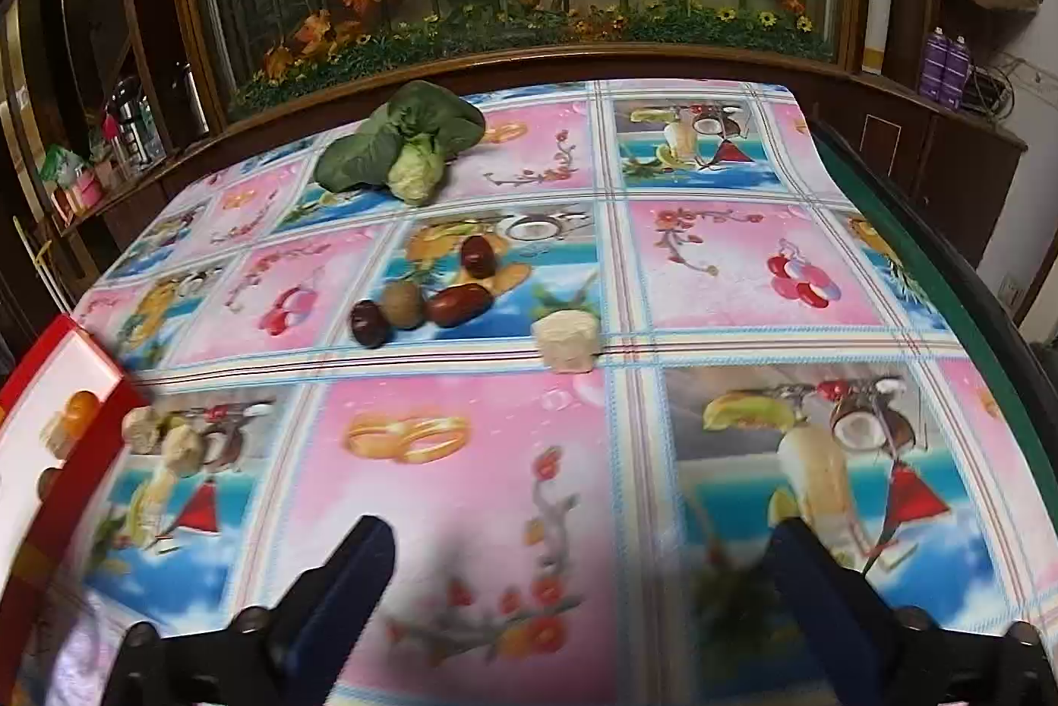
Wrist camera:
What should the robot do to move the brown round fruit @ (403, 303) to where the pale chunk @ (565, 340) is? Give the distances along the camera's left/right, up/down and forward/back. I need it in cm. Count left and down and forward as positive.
[-7.5, +2.0, -2.3]
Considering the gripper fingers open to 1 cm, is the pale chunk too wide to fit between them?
Yes
